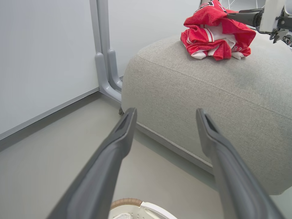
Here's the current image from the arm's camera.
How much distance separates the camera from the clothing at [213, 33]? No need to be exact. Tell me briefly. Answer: Depth: 36 centimetres.
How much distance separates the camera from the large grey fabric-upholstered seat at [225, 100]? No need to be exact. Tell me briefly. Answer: Depth: 32 centimetres.
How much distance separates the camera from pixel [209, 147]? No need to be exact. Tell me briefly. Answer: Depth: 8 centimetres.
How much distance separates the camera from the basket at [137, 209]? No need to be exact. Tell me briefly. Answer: Depth: 31 centimetres.
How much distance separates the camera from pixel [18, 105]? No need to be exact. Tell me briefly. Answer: Depth: 48 centimetres.
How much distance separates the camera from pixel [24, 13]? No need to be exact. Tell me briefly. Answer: Depth: 39 centimetres.
